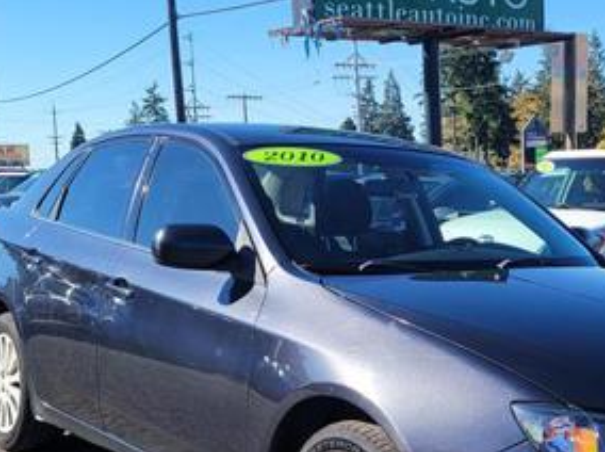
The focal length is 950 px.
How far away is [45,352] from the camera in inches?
180

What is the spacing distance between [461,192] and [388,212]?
53cm

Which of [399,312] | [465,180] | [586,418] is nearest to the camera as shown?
[586,418]

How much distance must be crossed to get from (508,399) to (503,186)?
7.07 feet

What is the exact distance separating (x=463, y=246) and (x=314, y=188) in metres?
0.64

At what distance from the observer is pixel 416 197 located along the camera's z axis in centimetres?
399

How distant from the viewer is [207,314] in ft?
11.3

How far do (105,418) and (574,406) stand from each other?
2336 mm

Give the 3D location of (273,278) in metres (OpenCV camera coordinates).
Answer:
(-0.09, 0.18, 3.26)

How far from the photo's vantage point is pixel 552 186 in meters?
8.89

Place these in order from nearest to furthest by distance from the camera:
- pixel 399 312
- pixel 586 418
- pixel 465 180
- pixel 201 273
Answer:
pixel 586 418 → pixel 399 312 → pixel 201 273 → pixel 465 180

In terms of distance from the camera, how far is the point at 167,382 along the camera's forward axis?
3.61 metres

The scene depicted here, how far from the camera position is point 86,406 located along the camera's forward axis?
167 inches

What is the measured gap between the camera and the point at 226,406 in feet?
10.7

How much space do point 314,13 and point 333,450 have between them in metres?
12.2

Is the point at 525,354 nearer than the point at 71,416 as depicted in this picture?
Yes

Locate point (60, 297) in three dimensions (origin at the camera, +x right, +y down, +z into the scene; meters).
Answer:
(-1.06, 0.32, 4.44)

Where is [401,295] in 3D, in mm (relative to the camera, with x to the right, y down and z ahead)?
(316, 221, 3013)

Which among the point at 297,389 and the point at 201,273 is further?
the point at 201,273

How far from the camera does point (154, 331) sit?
3693 millimetres

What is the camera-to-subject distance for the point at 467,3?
51.1ft

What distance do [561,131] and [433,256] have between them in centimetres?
1398

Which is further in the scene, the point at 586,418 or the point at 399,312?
the point at 399,312
